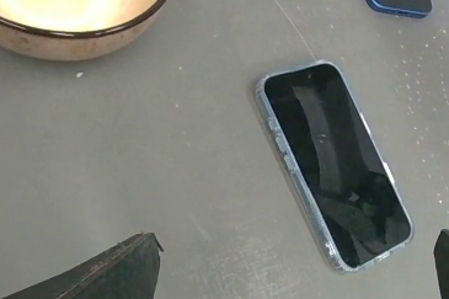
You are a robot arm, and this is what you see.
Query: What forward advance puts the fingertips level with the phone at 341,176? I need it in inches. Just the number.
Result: 5.6
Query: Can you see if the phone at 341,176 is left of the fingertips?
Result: no
